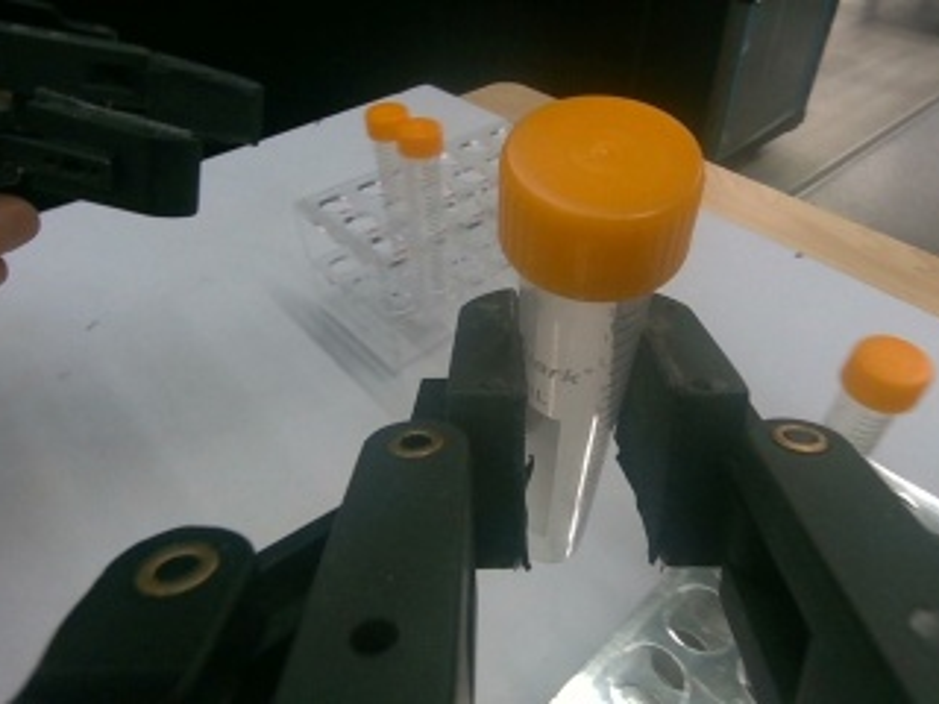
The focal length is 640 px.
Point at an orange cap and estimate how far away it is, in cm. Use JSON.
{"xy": [600, 159], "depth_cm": 6.5}
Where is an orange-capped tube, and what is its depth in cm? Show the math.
Pixel: (884, 374)
Edge pixels: (845, 363), (904, 411)
Apparent span = √((904 - 845)² + (411 - 363)²) = 76 px
Actual span ≈ 1.9 cm
Depth = focal length × actual span / apparent span = 640 × 1.9 / 76 = 16.0 cm
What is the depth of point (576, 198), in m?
0.062
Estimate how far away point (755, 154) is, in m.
2.015
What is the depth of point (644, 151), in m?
0.066
